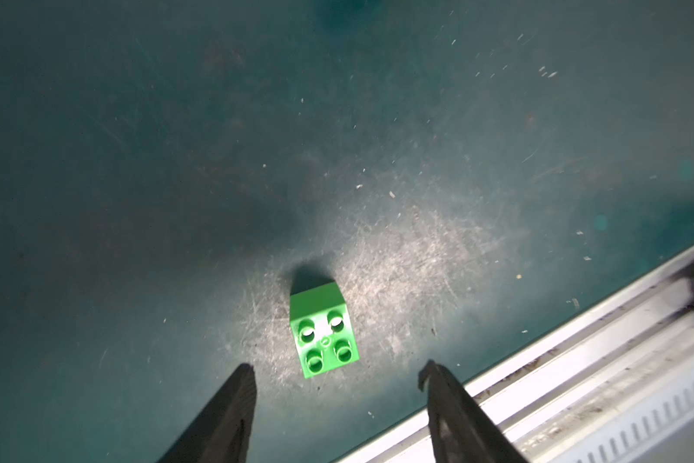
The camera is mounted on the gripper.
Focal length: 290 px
<question>If every pixel's y were replaced by height minus y, which side would the metal rail at column 603, row 372 land on, right or left?</question>
<answer>right</answer>
<question>Suppose this photo were printed on window glass so it reads correctly from indoors. Seen from outdoors, is the metal rail at column 603, row 372 to the left or right of the green brick at column 322, row 335?</question>
<answer>left</answer>
<question>Which wording, farther from or closer to, turns 'the metal rail at column 603, row 372 is ___ the lens than the green brick at column 322, row 335' into a correct statement?</question>
<answer>farther from</answer>
